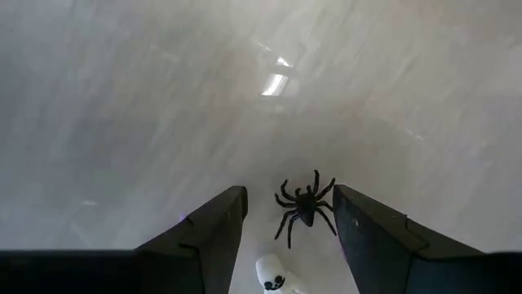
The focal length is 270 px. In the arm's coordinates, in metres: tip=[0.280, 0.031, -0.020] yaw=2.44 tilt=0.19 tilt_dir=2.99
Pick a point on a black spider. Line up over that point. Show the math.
Black spider: at (303, 203)
Going straight down, the gripper lands at: (287, 195)
Error right in the image ≈ 0.003 m
Error up in the image ≈ 0.001 m
Image right, in the arm's axes = (cos(yaw), sin(yaw)) = (cos(2.44), sin(2.44)) = (-0.764, 0.645)
Image up, in the arm's axes = (-sin(yaw), cos(yaw)) = (-0.645, -0.764)
Move = error right · image right + error up · image up = 0.003 · (-0.764, 0.645) + 0.001 · (-0.645, -0.764) = (-0.003, 0.001) m
New position = tip + move = (0.280, 0.031) + (-0.003, 0.001) = (0.277, 0.032) m
Distance to move = √((-0.003)² + 0.001²) = 0.003 m
Lined up before the move (within 0.02 m)? 0.003 < 0.02, so yes
